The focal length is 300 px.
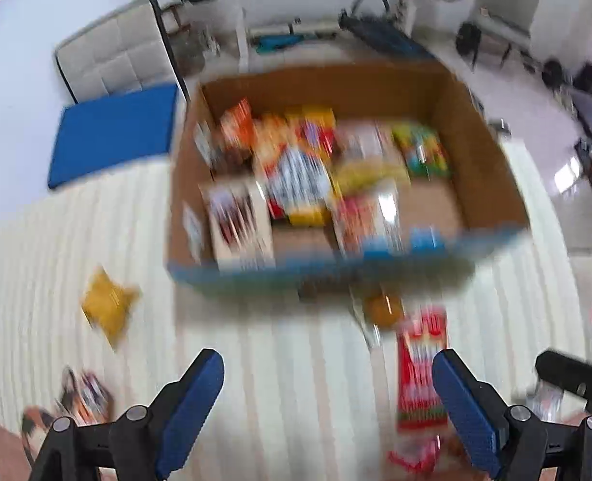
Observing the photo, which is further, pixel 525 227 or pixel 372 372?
pixel 372 372

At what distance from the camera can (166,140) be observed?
731 mm

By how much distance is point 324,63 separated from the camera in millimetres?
311

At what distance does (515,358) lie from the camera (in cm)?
26.8

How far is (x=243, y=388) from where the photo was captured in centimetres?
28.6

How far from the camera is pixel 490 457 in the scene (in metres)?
0.050

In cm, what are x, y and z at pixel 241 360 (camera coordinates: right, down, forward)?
(-6.1, 12.8, 29.8)

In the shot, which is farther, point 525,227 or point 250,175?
point 250,175

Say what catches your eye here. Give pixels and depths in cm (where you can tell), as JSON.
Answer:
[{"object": "cat-print packet", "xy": [78, 400]}, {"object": "cardboard box", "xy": [483, 145], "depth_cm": 27.7}, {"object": "striped table", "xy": [286, 375], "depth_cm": 28.9}, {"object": "orange round snack", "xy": [382, 310], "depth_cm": 29.4}, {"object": "blue cushion", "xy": [117, 130], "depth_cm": 71.5}, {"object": "yellow packet", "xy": [109, 303], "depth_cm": 29.8}]

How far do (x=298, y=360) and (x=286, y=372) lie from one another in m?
0.018

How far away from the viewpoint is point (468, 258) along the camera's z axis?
265 millimetres

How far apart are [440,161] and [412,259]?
179 millimetres

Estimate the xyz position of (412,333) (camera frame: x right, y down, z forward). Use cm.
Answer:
(12.6, 10.1, 29.3)

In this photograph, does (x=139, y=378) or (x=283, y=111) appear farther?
(x=283, y=111)

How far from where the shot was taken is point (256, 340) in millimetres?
305

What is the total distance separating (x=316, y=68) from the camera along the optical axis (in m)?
0.318

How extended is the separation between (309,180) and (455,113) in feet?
0.708

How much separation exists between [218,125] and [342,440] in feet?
1.394
